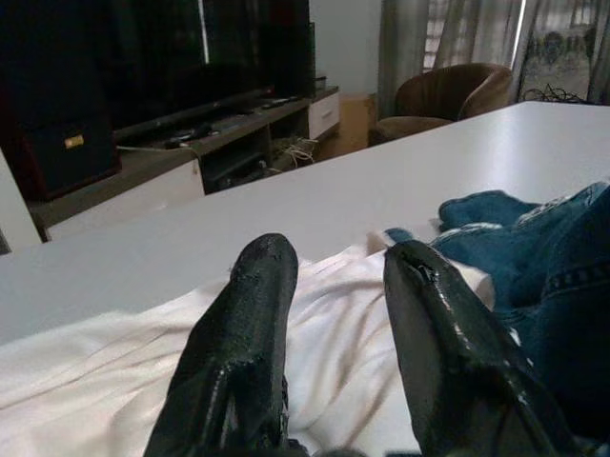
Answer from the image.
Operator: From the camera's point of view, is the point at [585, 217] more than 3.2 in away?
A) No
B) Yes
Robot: B)
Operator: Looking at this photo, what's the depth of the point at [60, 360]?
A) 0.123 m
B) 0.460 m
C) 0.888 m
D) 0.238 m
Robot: D)
